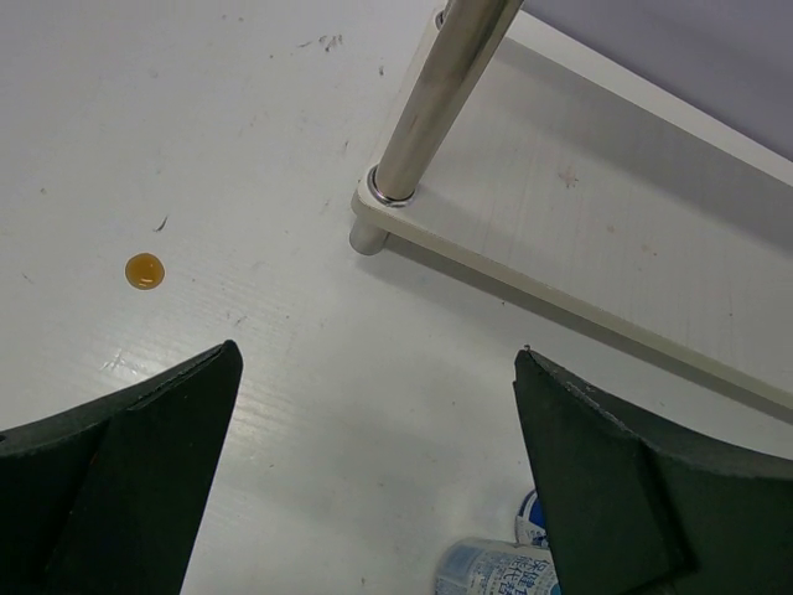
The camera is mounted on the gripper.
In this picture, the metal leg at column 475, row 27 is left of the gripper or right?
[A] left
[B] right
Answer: B
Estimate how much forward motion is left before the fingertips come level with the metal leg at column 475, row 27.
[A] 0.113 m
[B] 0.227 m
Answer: A
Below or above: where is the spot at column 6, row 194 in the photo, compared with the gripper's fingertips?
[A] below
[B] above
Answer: B
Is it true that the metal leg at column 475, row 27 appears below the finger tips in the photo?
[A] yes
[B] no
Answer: B
